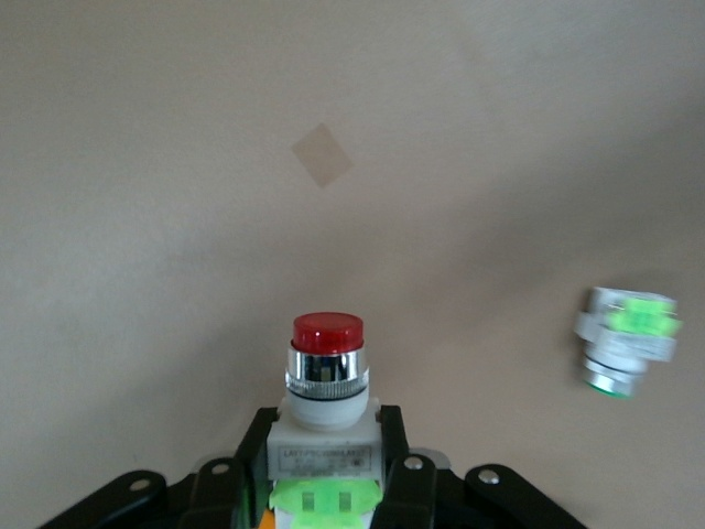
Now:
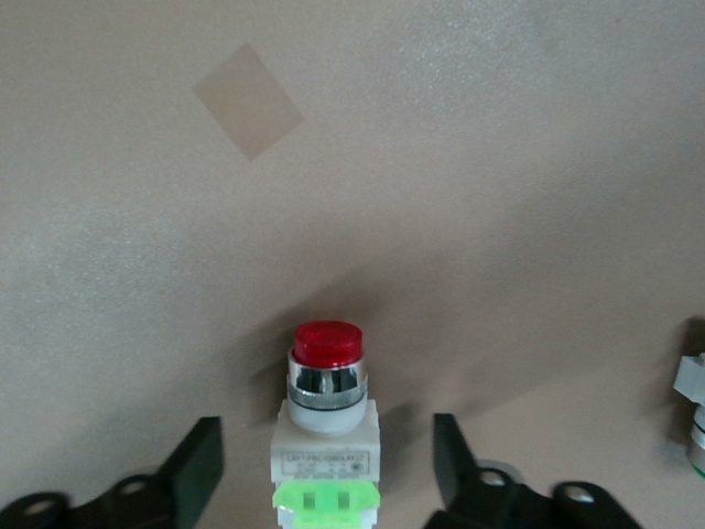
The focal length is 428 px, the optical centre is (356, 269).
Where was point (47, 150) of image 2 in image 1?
[206, 180]
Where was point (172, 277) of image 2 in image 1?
[271, 255]
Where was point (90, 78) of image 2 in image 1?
[233, 141]
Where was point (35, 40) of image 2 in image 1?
[206, 120]
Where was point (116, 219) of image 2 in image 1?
[241, 220]
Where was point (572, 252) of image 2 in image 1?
[511, 247]
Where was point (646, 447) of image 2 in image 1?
[559, 371]
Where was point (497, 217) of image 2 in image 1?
[465, 225]
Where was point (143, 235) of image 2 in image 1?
[256, 230]
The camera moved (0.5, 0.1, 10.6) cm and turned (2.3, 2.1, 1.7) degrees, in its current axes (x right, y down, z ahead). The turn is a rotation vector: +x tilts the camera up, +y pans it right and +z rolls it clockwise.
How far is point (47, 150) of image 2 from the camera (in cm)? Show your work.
In image 1: (206, 180)
Lens distortion: small
With the camera's turn undone = (206, 180) rotated by (-2.3, -2.1, -1.7) degrees = (187, 201)
Shift in x = 187 − 47 = 140 px
Pixels from centre = 187 − 356 = -169 px
Depth = (focal length × move right − pixels from centre × move ahead) ÷ shift = (428 × 0.5 − (-169) × 10.6) ÷ 140 = (214 − (-1791.4)) ÷ 140 = 2005.4 ÷ 140 = 14.3 cm
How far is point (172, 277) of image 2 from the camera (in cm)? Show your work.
In image 1: (271, 255)
Lens distortion: small
With the camera's turn undone = (271, 255) rotated by (-2.3, -2.1, -1.7) degrees = (254, 275)
Shift in x = 254 − 172 = 82 px
Pixels from centre = 254 − 356 = -102 px
Depth = (focal length × move right − pixels from centre × move ahead) ÷ shift = (428 × 0.5 − (-102) × 10.6) ÷ 82 = (214 − (-1081.2)) ÷ 82 = 1295.2 ÷ 82 = 15.8 cm
